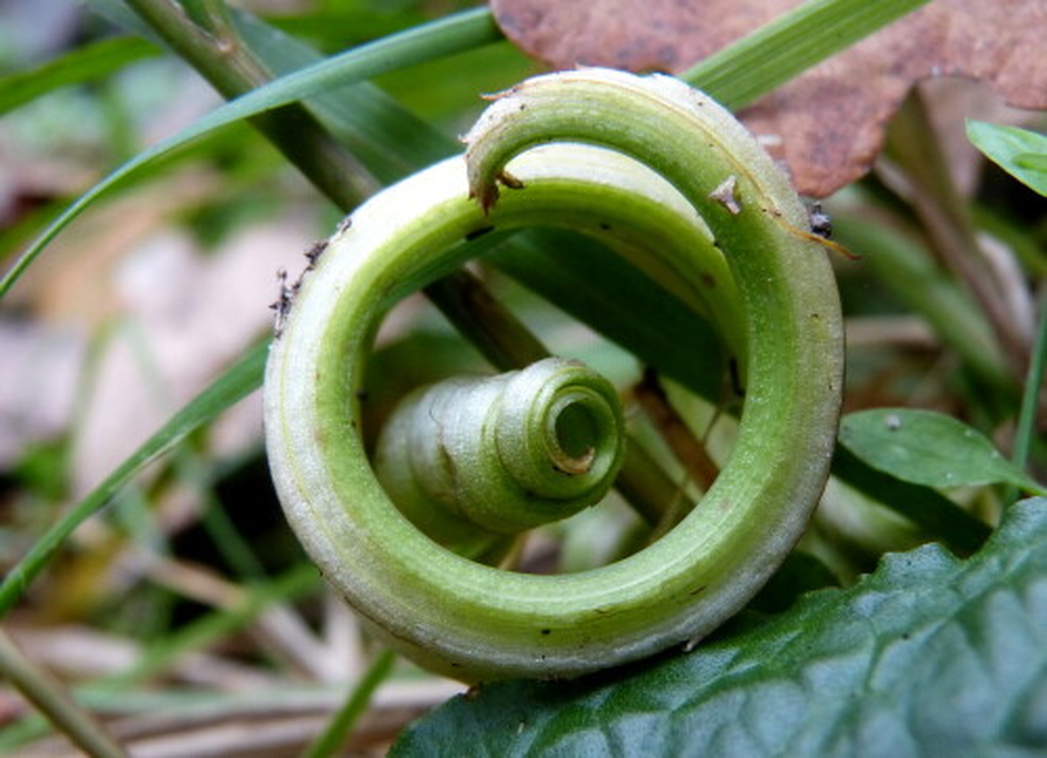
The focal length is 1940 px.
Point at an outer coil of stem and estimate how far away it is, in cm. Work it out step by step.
Pixel: (597, 204)
Endpoints: (401, 648), (731, 120)
Span in the image = √((731 − 401)² + (648 − 120)²) = 623 px
Physical span ≈ 3.2 cm
Depth = focal length × physical span / span in the image = 1940 × 3.2 / 623 = 10.0 cm
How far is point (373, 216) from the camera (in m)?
0.104
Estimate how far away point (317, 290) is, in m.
0.103
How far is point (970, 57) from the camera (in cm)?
12.0
